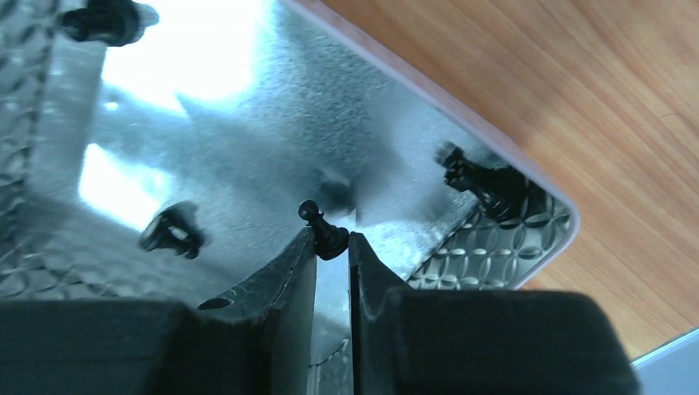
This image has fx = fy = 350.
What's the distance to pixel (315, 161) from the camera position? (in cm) 14.5
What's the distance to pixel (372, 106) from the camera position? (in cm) 13.3
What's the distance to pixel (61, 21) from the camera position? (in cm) 10.3
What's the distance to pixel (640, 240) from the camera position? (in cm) 17.0
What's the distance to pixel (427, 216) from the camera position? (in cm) 15.7
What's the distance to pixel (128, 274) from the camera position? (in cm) 17.7
